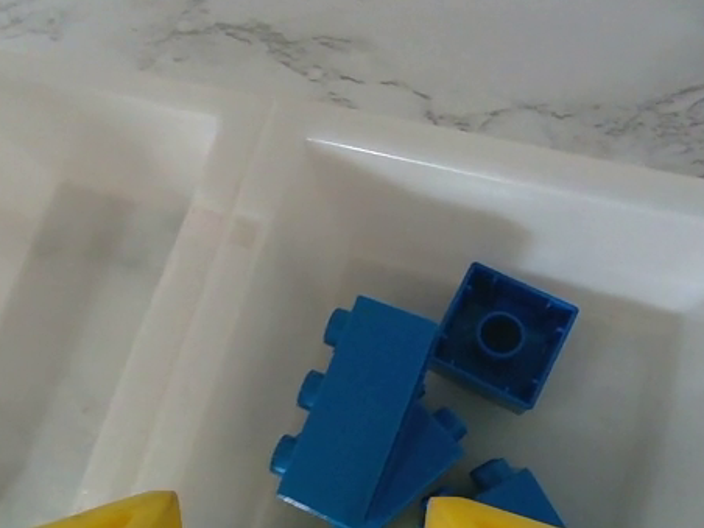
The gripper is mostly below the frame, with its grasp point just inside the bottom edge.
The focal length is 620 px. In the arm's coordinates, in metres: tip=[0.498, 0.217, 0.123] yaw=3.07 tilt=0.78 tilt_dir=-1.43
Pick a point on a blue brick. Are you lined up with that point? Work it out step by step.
Blue brick: at (334, 464)
Going straight down, the gripper lands at: (341, 519)
Offset right in the picture ≈ -0.002 m
Offset up in the picture ≈ 0.011 m
Picture right, in the arm's axes = (cos(yaw), sin(yaw)) = (cos(3.07), sin(3.07)) = (-0.997, 0.072)
Picture up, in the arm's axes = (-sin(yaw), cos(yaw)) = (-0.072, -0.997)
Move = offset right × picture right + offset up × picture up = -0.002 × (-0.997, 0.072) + 0.011 × (-0.072, -0.997) = (0.001, -0.011) m
New position = tip + move = (0.498, 0.217) + (0.001, -0.011) = (0.499, 0.206) m
Length of the move = √(0.001² + (-0.011)²) = 0.011 m
Lined up (within 0.02 m)? 0.011 < 0.02, so yes
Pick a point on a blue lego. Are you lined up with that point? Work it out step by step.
Blue lego: at (503, 330)
Going straight down, the gripper lands at: (341, 519)
Offset right in the picture ≈ 0.041 m
Offset up in the picture ≈ 0.049 m
Picture right, in the arm's axes = (cos(yaw), sin(yaw)) = (cos(3.07), sin(3.07)) = (-0.997, 0.072)
Picture up, in the arm's axes = (-sin(yaw), cos(yaw)) = (-0.072, -0.997)
Move = offset right × picture right + offset up × picture up = 0.041 × (-0.997, 0.072) + 0.049 × (-0.072, -0.997) = (-0.044, -0.046) m
New position = tip + move = (0.498, 0.217) + (-0.044, -0.046) = (0.454, 0.171) m
Length of the move = √((-0.044)² + (-0.046)²) = 0.064 m
Lined up (within 0.02 m)? 0.064 ≥ 0.02, so no
